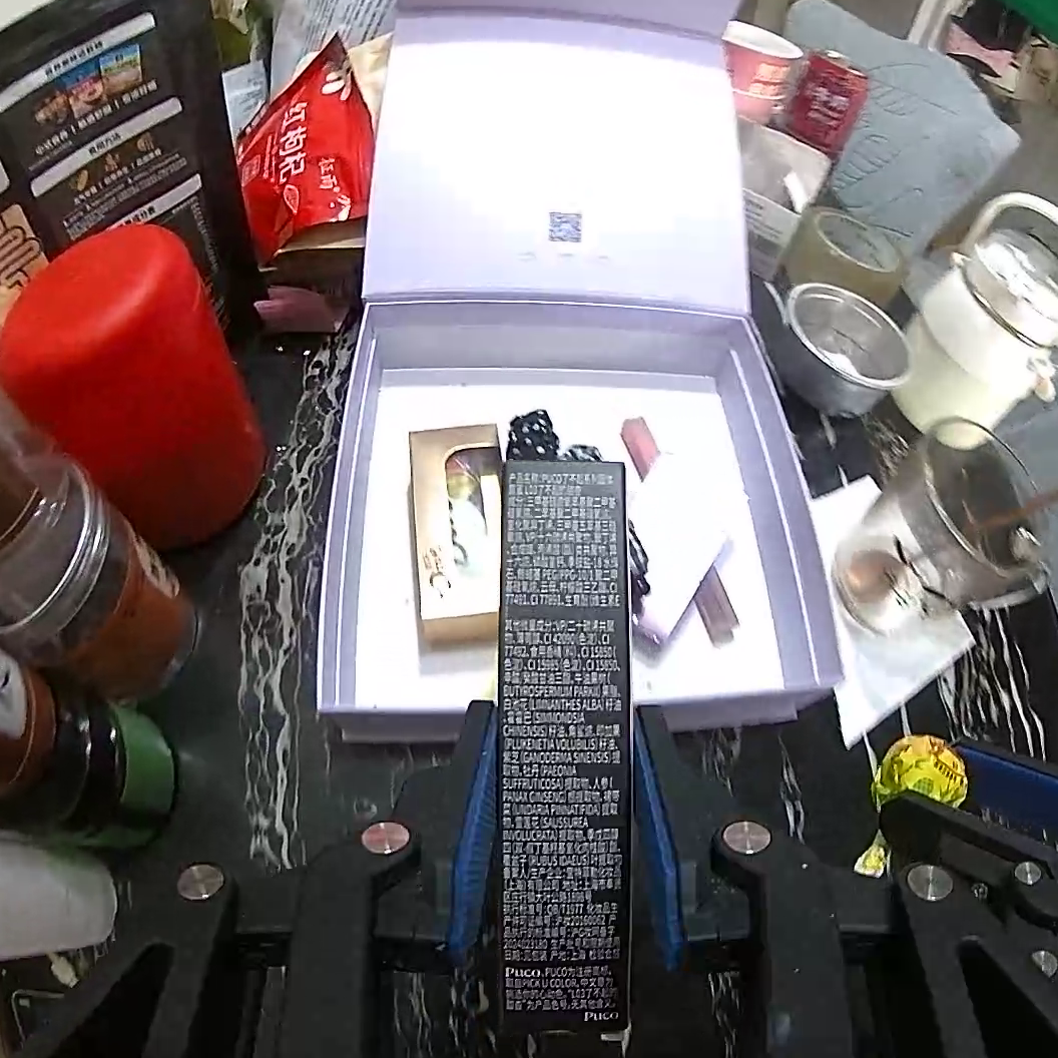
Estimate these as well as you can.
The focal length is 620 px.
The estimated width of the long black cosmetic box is 2.4 centimeters.
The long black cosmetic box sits 11.2 centimeters from the camera.
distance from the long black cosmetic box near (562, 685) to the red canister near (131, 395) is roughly 20.9 centimeters
